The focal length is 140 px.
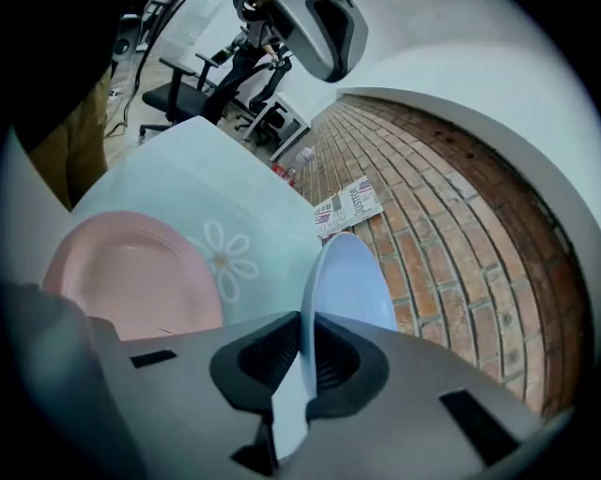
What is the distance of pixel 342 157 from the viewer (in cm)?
79.6

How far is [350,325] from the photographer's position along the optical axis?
82mm

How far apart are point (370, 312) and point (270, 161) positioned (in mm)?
2362

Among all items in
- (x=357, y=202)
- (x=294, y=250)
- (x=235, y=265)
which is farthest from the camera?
(x=357, y=202)

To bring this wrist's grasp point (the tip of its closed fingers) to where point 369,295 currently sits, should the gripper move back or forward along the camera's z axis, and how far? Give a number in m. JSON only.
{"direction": "forward", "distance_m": 0.088}

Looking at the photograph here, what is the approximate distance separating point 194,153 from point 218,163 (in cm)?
6.7

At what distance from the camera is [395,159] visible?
497 mm

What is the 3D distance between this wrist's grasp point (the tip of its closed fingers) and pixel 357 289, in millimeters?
113

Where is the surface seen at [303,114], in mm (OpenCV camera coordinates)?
(-8, -1849, 1657)

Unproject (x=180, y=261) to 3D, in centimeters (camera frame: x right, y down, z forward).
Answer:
(-18.5, 2.8, 17.4)

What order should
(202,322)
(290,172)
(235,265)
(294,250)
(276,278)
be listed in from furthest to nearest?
(290,172) > (294,250) > (276,278) > (235,265) > (202,322)

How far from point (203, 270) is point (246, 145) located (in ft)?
7.226

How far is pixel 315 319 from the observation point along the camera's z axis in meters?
0.098

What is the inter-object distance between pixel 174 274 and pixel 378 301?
0.316m

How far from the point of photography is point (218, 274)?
0.238 m

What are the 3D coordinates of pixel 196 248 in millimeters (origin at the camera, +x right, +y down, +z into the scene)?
(-194, 11, 222)

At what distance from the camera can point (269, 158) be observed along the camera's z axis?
6.656ft

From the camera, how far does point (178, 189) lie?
0.223 m

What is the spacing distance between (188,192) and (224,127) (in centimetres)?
216.2

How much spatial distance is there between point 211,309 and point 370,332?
8.53 inches

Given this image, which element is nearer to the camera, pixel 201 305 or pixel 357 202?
pixel 201 305

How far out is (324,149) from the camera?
1.029 metres

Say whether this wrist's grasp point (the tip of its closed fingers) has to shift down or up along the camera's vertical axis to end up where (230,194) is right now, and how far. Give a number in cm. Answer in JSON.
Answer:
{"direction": "up", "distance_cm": 17.2}

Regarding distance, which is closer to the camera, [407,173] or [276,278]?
[276,278]

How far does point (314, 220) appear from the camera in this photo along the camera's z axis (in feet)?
1.966

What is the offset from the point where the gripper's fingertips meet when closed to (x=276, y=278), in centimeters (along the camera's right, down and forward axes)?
(-6.1, 3.6, 23.2)

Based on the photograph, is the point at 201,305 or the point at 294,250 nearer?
the point at 201,305
